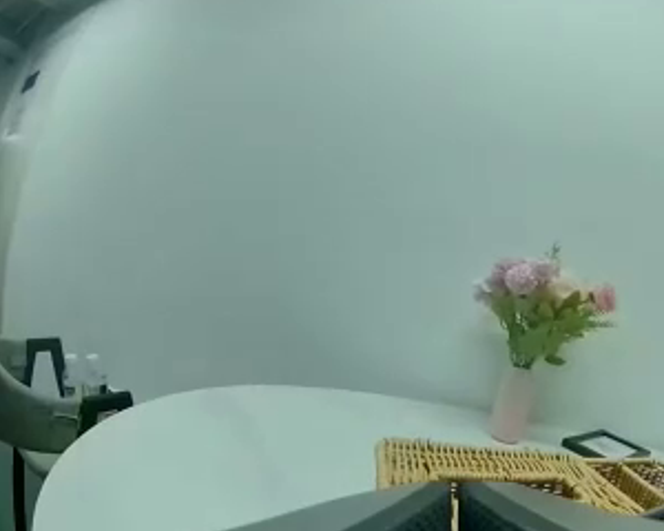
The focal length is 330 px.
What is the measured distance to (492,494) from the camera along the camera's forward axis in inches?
2.93

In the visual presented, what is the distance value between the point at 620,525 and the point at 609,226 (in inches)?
27.59

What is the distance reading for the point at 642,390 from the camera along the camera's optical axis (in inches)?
17.41

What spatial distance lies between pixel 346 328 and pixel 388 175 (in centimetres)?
35.2

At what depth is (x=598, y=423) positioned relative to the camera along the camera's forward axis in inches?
18.67

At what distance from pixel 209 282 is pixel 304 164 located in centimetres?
39.3

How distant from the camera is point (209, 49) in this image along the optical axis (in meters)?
1.112

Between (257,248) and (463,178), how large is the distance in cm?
51.9

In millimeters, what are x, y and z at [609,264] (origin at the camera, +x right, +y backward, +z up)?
(539, -514, 21)

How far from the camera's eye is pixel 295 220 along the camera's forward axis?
84.1cm

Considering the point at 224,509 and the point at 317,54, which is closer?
the point at 224,509

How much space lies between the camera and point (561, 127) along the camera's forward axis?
0.594m

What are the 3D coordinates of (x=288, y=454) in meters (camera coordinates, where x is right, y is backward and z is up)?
(-0.062, -0.373, -0.219)

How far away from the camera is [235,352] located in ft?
2.870

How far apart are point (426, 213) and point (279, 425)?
0.499 meters

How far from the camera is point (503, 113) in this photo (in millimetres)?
654

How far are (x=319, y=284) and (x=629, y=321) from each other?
68.2cm

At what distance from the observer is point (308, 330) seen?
78.6cm

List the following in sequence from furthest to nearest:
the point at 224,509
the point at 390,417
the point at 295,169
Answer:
the point at 295,169
the point at 390,417
the point at 224,509

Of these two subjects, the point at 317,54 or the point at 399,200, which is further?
the point at 317,54

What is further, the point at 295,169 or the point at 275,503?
the point at 295,169

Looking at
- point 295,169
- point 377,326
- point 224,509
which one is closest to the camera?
point 224,509

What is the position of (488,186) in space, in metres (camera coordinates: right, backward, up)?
(0.313, -0.648, 0.175)
